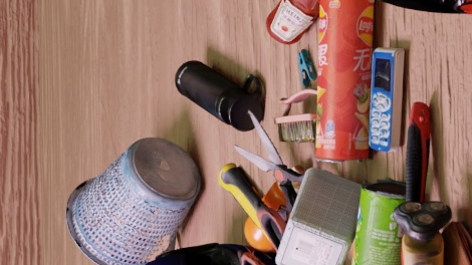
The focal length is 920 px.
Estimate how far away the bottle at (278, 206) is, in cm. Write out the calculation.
Edges: (296, 165), (262, 251)
True size across the line of sight ≈ 13.5 cm
Size in the image = sqrt((296 - 262)^2 + (251 - 165)^2) = 92 px
Distance from the camera = focal length * true size / size in the image = 920 * 13.5 / 92 = 135.0 cm
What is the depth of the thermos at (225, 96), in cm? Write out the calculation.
Edges: (175, 85), (264, 107)
True size across the line of sight ≈ 15.4 cm
Size in the image = sqrt((264 - 175)^2 + (107 - 85)^2) = 92 px
Distance from the camera = focal length * true size / size in the image = 920 * 15.4 / 92 = 154.0 cm
